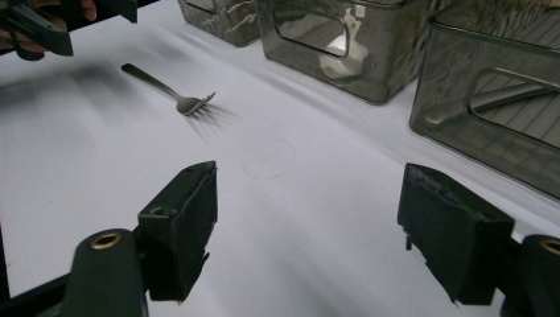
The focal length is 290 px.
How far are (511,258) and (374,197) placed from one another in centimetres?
10.7

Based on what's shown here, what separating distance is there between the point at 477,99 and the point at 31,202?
1.125ft

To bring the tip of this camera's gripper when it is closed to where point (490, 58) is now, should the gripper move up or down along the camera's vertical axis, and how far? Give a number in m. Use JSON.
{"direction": "up", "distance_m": 0.056}

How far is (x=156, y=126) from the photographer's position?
255mm

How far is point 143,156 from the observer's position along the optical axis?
0.230 meters

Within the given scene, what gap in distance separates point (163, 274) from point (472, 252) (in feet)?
0.238

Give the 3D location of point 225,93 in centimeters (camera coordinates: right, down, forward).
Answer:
(-5.2, -6.3, 27.6)

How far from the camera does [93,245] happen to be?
6.2 centimetres

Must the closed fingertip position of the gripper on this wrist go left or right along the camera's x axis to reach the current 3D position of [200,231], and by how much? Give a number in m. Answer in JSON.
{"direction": "left", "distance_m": 0.031}

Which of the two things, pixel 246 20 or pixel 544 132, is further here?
pixel 246 20

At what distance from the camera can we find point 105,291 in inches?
1.95

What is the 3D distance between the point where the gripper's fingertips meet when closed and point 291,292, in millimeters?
66

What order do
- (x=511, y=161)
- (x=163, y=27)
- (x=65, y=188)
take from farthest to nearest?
(x=163, y=27), (x=65, y=188), (x=511, y=161)

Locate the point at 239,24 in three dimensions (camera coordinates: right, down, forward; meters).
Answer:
(-0.045, -0.151, 0.321)

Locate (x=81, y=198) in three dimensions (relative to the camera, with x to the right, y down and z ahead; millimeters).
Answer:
(-144, 29, 207)

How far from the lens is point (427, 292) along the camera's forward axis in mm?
131

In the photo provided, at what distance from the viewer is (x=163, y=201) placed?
0.071 metres

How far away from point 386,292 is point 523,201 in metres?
0.094

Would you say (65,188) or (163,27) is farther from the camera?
(163,27)

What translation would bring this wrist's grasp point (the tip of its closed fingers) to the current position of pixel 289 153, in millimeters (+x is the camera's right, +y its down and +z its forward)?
(-1, -10, 94)

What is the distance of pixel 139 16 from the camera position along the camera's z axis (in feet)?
1.561

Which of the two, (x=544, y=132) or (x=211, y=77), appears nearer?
(x=544, y=132)

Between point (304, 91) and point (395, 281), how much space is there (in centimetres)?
17.3

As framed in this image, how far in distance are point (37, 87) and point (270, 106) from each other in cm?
30.3

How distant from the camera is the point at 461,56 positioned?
151 mm

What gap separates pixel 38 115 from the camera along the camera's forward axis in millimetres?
299

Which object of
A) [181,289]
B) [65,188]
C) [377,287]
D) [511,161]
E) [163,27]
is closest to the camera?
[181,289]
